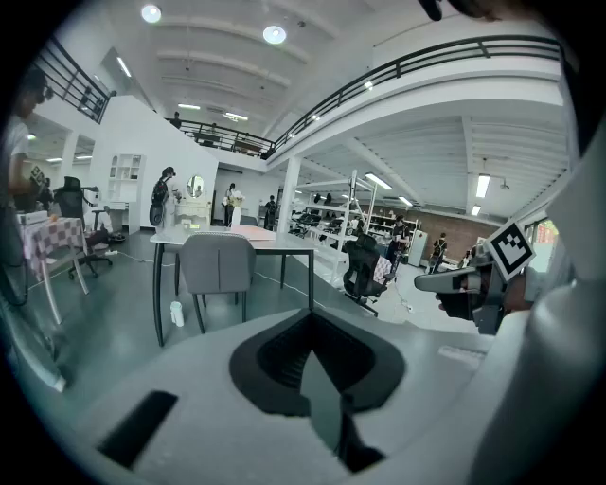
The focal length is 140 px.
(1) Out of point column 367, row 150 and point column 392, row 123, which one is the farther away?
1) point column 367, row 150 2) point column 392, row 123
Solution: 1
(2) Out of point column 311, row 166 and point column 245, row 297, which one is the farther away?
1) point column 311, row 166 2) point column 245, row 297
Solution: 1
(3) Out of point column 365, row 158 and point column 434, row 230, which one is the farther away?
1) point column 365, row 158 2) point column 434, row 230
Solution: 2
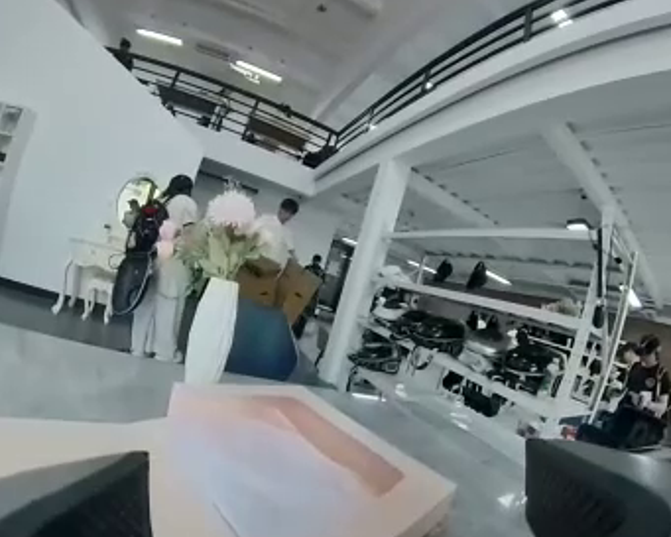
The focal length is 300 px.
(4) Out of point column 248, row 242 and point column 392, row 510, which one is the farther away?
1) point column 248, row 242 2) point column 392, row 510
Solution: 1
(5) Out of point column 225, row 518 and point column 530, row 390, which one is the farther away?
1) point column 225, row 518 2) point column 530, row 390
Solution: 2
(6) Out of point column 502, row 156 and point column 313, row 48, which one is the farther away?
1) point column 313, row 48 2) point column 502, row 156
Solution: 1
